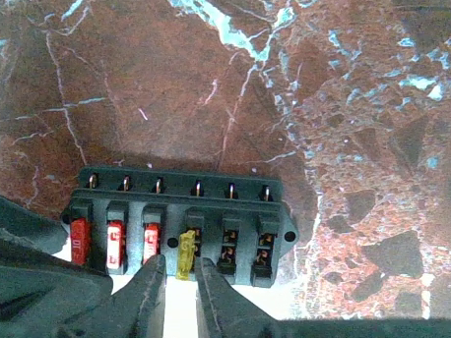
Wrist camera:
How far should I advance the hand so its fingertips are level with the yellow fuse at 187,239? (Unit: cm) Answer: 1.5 centimetres
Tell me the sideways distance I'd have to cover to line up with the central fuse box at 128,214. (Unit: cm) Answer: left 1.8 centimetres
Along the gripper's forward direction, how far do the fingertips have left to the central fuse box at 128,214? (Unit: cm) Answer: 2.6 centimetres
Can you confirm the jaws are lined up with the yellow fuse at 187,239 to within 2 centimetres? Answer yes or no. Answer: yes
